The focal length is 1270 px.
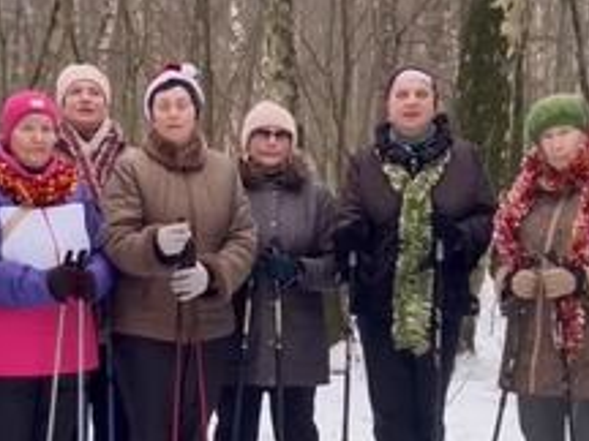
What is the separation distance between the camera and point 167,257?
4411 millimetres

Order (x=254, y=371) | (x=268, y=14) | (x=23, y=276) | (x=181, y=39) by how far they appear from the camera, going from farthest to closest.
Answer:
1. (x=181, y=39)
2. (x=268, y=14)
3. (x=254, y=371)
4. (x=23, y=276)

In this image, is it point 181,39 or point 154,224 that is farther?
point 181,39

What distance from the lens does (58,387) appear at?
450cm

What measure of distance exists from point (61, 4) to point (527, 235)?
773cm

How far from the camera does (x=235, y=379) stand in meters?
5.11

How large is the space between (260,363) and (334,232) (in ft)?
1.96

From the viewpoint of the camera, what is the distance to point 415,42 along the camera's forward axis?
16.4 metres

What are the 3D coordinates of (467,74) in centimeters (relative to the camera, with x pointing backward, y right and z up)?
(-916, 120, 102)

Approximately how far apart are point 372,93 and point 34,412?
12.2 meters

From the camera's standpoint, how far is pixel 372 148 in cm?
513

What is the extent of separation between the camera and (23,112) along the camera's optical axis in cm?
437

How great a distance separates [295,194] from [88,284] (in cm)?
119

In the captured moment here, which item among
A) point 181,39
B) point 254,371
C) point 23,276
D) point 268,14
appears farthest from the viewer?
point 181,39

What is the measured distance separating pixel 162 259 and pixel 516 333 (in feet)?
4.55

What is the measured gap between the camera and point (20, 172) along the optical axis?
4403 millimetres

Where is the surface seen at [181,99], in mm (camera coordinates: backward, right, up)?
(-4752, -424, 451)

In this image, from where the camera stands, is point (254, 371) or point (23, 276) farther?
point (254, 371)

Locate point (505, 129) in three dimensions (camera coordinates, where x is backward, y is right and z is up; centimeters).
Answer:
(-913, 146, 63)

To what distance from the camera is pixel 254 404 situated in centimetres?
518

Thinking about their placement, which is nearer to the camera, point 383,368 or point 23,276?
point 23,276

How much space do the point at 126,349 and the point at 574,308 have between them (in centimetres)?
164

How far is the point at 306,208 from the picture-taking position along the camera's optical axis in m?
5.16
